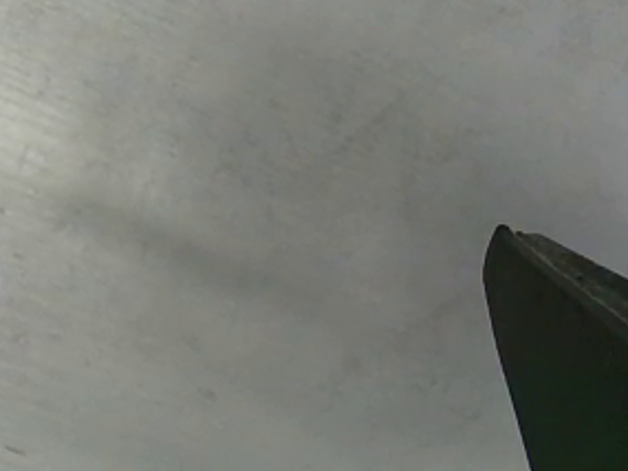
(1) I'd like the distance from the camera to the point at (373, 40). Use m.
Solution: 0.222 m
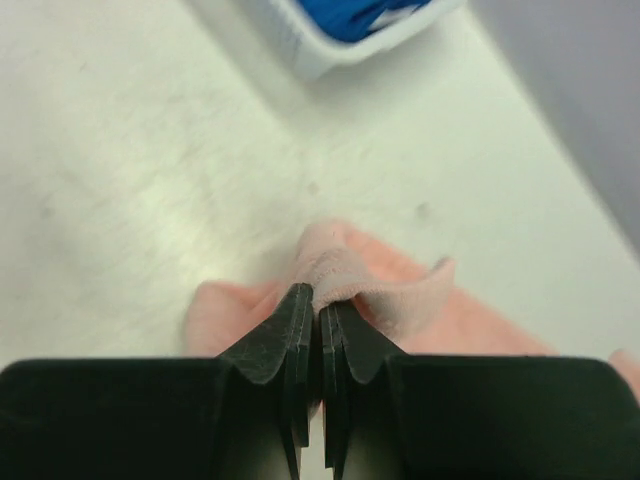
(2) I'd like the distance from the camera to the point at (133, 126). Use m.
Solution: 0.353 m
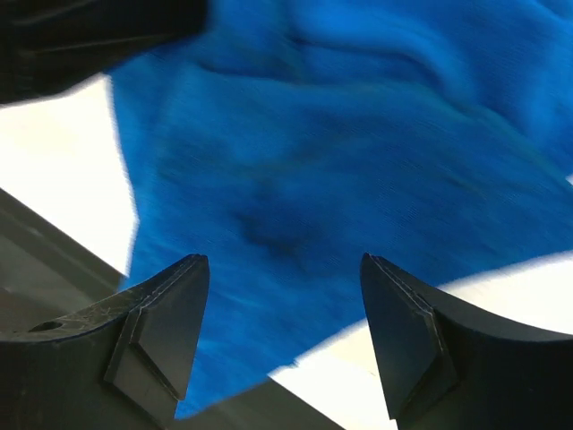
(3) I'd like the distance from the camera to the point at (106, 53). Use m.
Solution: 0.112 m
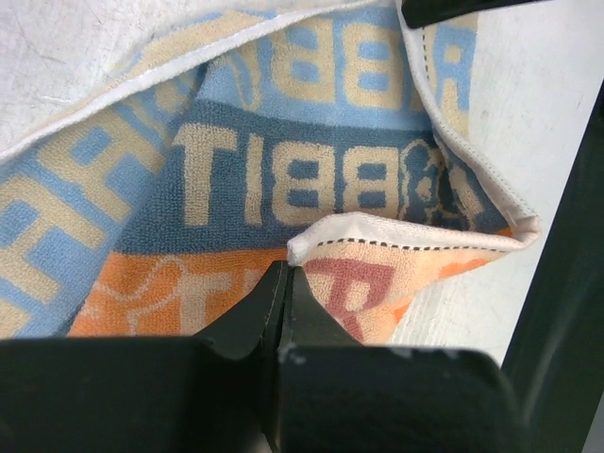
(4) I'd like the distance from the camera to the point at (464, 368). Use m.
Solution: 0.033 m
